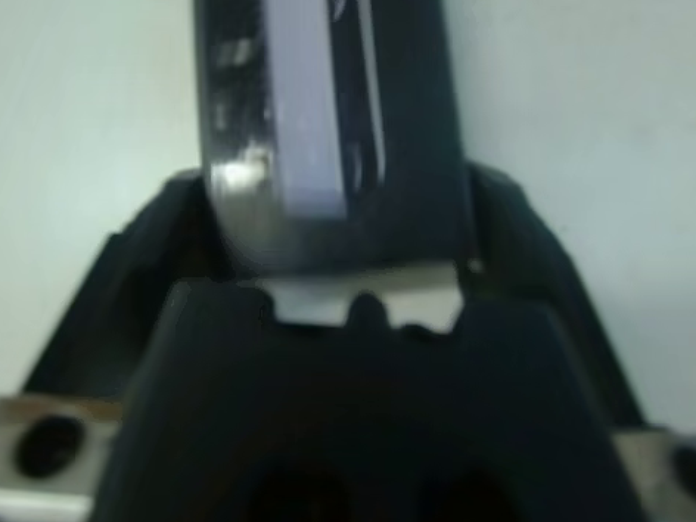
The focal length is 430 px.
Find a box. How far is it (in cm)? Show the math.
Position in the image: (333, 155)
Endpoints: (199, 70), (447, 49)
Span in the image = √((447 - 199)² + (70 - 49)²) = 249 px
Physical span ≈ 5.6 cm
Distance from the camera = focal length × physical span / span in the image = 430 × 5.6 / 249 = 9.7 cm
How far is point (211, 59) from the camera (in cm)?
9.8
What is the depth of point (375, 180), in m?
0.092
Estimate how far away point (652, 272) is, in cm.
11.7
